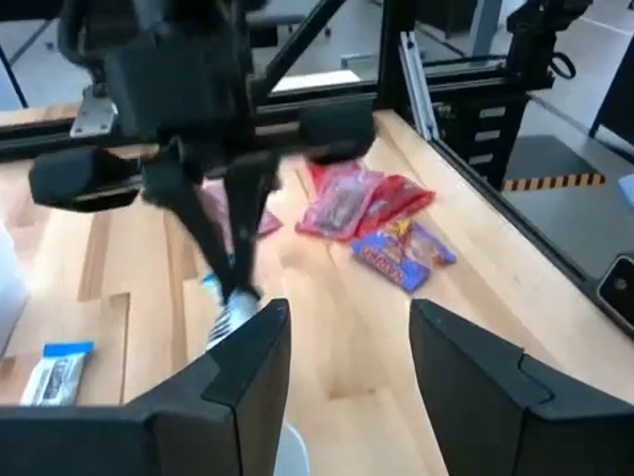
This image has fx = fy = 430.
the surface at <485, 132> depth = 69.8cm.
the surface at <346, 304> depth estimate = 34.5cm.
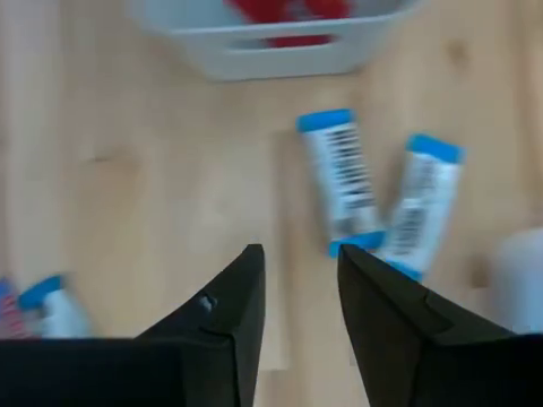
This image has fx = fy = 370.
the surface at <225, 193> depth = 24.1cm.
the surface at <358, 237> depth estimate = 22.9cm.
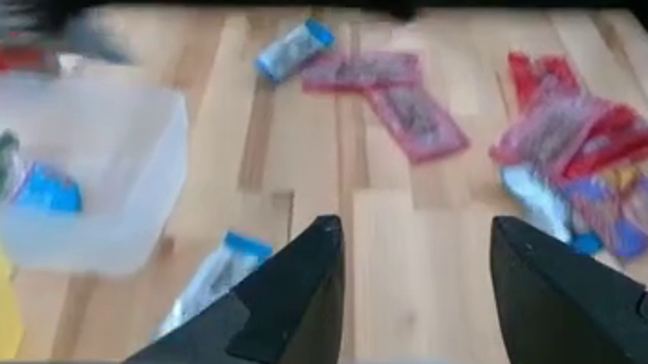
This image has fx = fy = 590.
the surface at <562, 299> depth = 7.5cm.
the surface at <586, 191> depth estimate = 42.3cm.
